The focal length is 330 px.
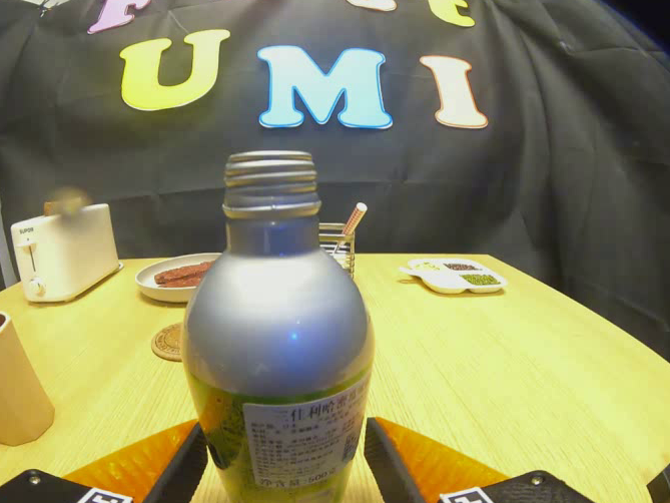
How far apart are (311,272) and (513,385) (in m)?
0.239

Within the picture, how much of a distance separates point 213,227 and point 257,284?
755 millimetres

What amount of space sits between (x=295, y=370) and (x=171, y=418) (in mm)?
186

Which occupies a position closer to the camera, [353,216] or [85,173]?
[353,216]

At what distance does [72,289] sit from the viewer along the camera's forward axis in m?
0.423

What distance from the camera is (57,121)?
65.2 centimetres

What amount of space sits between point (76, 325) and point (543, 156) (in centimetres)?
108.0

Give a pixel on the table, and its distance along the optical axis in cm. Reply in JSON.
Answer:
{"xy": [539, 374], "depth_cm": 23.8}

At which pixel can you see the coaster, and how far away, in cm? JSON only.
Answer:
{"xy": [169, 341], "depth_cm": 30.2}

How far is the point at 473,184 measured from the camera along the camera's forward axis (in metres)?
0.790

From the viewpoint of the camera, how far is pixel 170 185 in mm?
754

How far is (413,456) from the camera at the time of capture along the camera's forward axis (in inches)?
3.98

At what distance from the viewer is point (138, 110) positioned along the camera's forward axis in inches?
27.46

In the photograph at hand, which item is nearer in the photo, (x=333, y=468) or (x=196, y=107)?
(x=333, y=468)

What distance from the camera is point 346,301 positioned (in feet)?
0.311

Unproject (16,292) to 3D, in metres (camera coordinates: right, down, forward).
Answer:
(-0.722, 0.071, 0.480)

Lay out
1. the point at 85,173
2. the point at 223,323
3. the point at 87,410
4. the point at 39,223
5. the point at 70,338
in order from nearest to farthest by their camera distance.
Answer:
the point at 223,323 < the point at 87,410 < the point at 70,338 < the point at 39,223 < the point at 85,173

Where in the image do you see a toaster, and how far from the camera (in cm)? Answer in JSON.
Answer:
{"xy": [65, 249], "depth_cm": 41.5}

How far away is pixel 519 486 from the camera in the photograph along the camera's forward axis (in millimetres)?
61

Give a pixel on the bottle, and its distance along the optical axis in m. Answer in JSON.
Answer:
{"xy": [279, 353], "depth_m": 0.080}

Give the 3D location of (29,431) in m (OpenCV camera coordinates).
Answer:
(-0.234, 0.151, 0.129)
